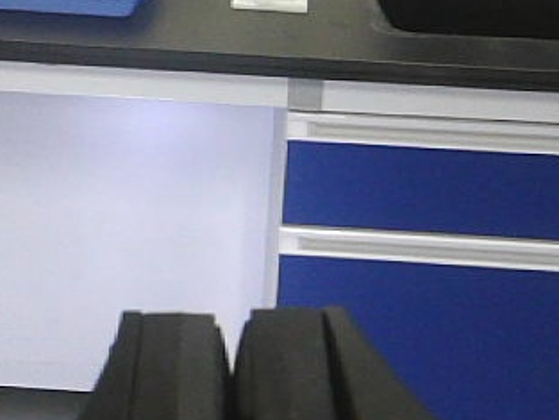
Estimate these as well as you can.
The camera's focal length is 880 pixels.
Compare the depth of the spot at pixel x=531, y=406 and the spot at pixel x=554, y=118; which is closer to the camera? That's the spot at pixel x=554, y=118.
Compare the depth of the spot at pixel x=340, y=84 and the spot at pixel x=499, y=397; which is closer to the camera? That's the spot at pixel x=340, y=84.
From the camera, how far is the spot at pixel x=381, y=52, in cm? Depth: 98.9cm.
